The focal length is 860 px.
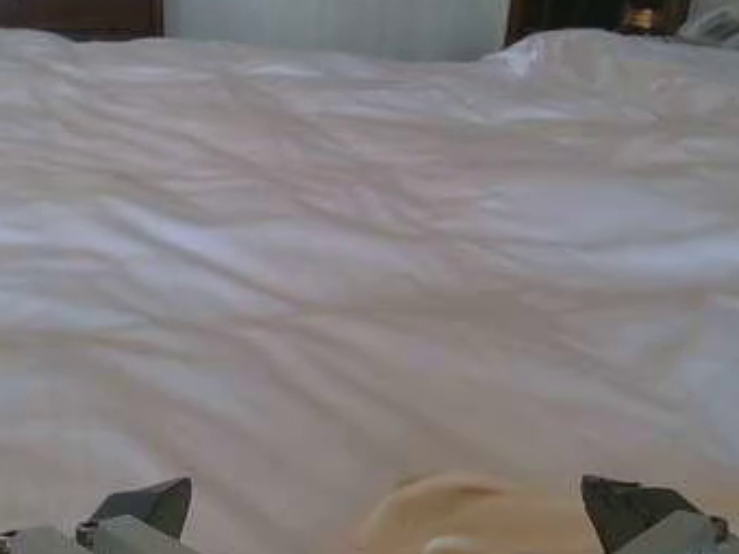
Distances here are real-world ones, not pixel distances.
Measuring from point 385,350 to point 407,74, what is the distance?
1119mm

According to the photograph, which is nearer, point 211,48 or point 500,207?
point 500,207

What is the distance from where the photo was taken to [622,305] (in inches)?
22.79

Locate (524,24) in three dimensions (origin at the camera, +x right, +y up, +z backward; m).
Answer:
(0.679, 1.101, -3.794)

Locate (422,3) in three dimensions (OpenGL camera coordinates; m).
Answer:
(0.230, 1.183, -3.743)

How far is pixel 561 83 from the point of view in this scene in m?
1.550

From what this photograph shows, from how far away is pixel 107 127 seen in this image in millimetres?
914

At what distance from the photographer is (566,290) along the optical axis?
600 millimetres

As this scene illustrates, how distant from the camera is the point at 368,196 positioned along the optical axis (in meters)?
0.717

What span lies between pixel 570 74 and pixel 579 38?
105mm

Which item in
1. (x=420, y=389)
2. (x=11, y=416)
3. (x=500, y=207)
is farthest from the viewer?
(x=500, y=207)

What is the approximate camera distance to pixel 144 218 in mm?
611

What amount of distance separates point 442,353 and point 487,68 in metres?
1.378

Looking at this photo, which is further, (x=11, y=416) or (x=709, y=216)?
(x=709, y=216)

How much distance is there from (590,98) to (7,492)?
1.172 metres

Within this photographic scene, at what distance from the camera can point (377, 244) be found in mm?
628

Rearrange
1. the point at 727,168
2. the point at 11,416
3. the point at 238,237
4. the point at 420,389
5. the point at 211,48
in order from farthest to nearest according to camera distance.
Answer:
the point at 211,48, the point at 727,168, the point at 238,237, the point at 420,389, the point at 11,416

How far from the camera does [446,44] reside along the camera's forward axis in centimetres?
384.2

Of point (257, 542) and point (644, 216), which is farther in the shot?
point (644, 216)

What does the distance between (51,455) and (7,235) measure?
0.273m

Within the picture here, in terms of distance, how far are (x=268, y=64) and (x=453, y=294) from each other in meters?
0.976

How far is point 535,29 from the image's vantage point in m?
3.794

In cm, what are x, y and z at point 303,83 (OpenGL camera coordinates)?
(-9.8, 28.6, -127.7)
